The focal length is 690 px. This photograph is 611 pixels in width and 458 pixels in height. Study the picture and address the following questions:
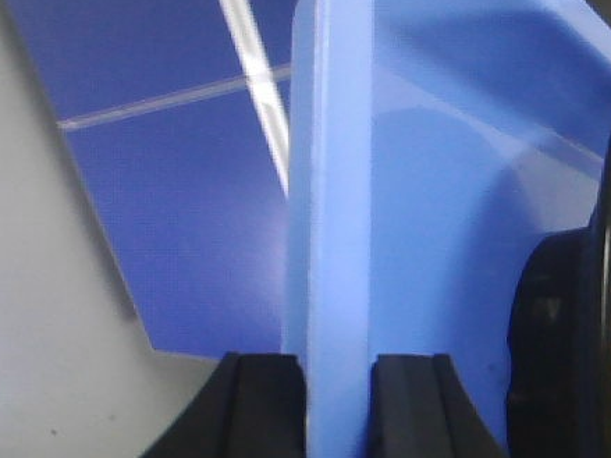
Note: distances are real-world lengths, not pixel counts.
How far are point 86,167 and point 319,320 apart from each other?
1004mm

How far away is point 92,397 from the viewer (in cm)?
114.5

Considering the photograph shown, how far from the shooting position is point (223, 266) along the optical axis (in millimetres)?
968

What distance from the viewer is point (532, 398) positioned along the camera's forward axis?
21.0 centimetres

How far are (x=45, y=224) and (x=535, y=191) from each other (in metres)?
1.001

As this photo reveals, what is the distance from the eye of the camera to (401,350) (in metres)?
0.181

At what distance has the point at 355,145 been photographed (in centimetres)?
11.9

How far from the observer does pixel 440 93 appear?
0.194 metres

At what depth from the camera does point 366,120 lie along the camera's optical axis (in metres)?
0.125

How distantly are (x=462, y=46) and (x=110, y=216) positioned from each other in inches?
36.67

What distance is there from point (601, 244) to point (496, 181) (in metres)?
0.067

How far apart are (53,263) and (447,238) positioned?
40.39 inches

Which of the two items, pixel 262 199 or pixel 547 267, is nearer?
pixel 547 267

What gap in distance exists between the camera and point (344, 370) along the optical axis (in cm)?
10.7

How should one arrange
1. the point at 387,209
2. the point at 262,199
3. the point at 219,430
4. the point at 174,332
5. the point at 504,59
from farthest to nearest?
1. the point at 174,332
2. the point at 262,199
3. the point at 504,59
4. the point at 387,209
5. the point at 219,430

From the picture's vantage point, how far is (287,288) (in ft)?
0.434

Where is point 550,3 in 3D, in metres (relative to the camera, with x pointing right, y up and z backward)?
(0.074, 0.068, -0.205)

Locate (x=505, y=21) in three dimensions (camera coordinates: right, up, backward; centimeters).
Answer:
(5.7, 5.9, -19.5)

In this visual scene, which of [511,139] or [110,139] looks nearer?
[511,139]

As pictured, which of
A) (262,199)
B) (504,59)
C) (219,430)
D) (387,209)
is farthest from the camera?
(262,199)

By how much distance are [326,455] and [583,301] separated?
0.079 meters

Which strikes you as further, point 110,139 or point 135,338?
point 135,338

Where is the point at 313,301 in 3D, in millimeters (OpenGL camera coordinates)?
(1, -11, -109)
